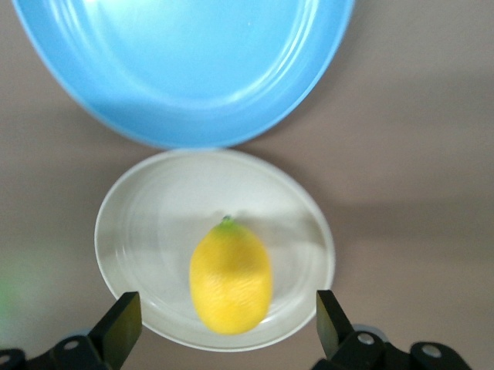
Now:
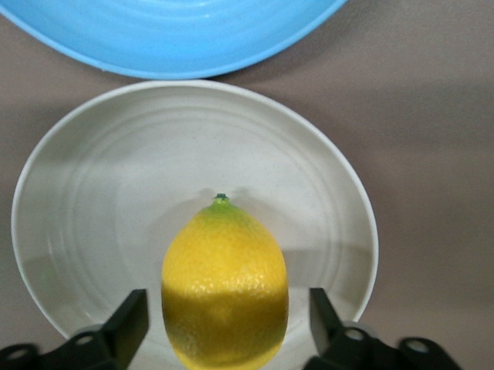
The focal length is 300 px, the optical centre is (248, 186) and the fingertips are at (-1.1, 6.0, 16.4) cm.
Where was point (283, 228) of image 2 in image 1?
[270, 234]
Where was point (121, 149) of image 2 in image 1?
[161, 186]
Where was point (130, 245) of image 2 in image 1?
[167, 247]
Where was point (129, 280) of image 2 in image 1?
[166, 271]
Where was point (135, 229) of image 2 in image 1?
[170, 236]
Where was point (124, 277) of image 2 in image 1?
[163, 269]
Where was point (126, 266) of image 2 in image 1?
[164, 261]
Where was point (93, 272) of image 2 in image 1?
[142, 265]
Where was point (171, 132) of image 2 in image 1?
[194, 176]
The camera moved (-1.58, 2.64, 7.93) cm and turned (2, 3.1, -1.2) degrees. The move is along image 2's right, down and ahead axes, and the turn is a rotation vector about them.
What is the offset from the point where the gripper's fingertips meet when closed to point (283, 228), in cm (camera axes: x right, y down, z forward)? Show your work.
In image 1: (270, 234)
Lens distortion: small
Corrected for the turn = (270, 234) rotated by (-2, -3.1, 1.2) degrees = (253, 245)
Parallax in x = 253 - 283 = -30 px
Pixels from centre = 253 - 248 = 5 px
Depth = (focal length × move right - pixels from centre × move ahead) / parallax = (300 × (-1.58) - 5 × 7.93) / (-30) = (-474 - 39.65) / (-30) = -513.65 / (-30) = 17.1 cm
Right of the camera = (x - centre x) × depth / focal length = (283 - 248) × 17.1 / 300 = 2.0 cm
Down from the camera = (y - centre y) × depth / focal length = (228 - 186) × 17.1 / 300 = 2.4 cm
From the fingertips = (right, down, depth) - fingertips = (2.0, 2.4, 17.1) - (-1.1, 6.0, 16.4) = (3.1, -3.6, 0.7) cm
Between the fingers? no
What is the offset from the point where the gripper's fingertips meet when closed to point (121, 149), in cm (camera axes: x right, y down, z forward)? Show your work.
In image 1: (161, 186)
Lens distortion: small
Corrected for the turn = (161, 186) rotated by (-2, -3.1, 1.2) degrees = (143, 195)
Parallax in y = 195 - 149 = 46 px
Pixels from centre = 195 - 186 = 9 px
Depth = (focal length × move down - pixels from centre × move ahead) / parallax = (300 × 2.64 - 9 × 7.93) / 46 = (792 - 71.37) / 46 = 720.63 / 46 = 15.7 cm
Right of the camera = (x - centre x) × depth / focal length = (121 - 248) × 15.7 / 300 = -6.6 cm
Down from the camera = (y - centre y) × depth / focal length = (149 - 186) × 15.7 / 300 = -1.9 cm
From the fingertips = (right, down, depth) - fingertips = (-6.6, -1.9, 15.7) - (-1.1, 6.0, 16.4) = (-5.5, -7.9, -0.7) cm
Between the fingers? no
